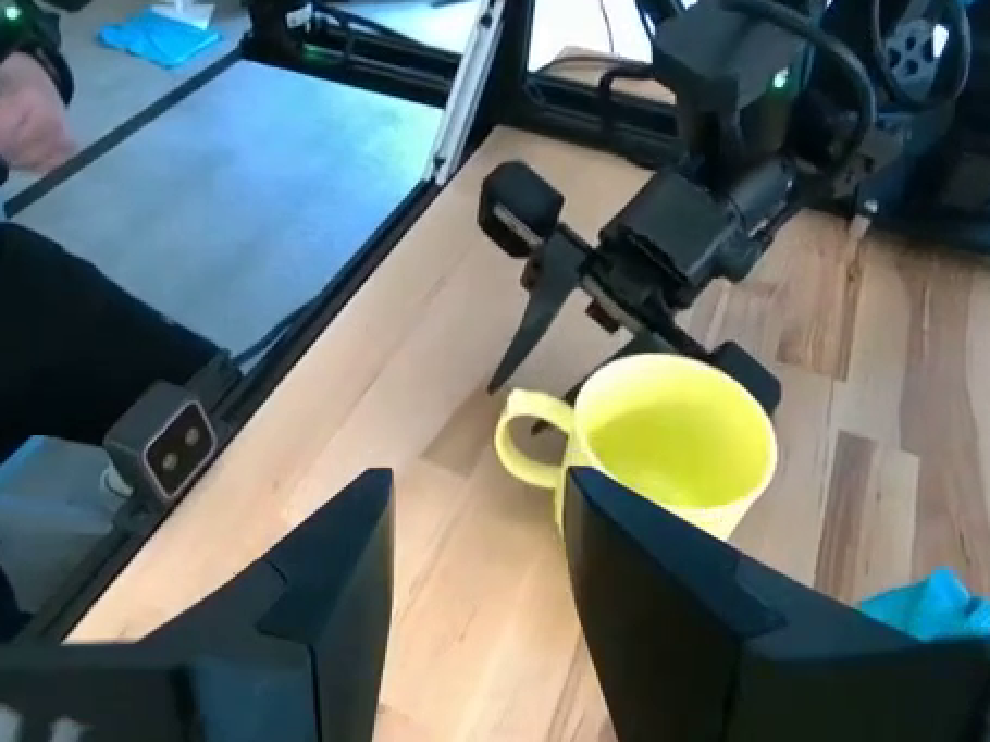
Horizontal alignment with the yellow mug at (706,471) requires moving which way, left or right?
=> right
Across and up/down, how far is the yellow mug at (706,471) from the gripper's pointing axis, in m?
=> It's 0.115 metres to the right and 0.093 metres down.
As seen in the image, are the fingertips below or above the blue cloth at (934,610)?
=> In the image, the fingertips are above the blue cloth at (934,610).
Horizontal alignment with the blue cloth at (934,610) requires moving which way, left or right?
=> right
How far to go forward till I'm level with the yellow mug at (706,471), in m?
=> 0.181 metres in the pointing direction.
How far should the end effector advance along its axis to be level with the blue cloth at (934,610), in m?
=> Roughly 0.170 metres.
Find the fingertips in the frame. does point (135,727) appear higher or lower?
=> Point (135,727) is lower in the frame.
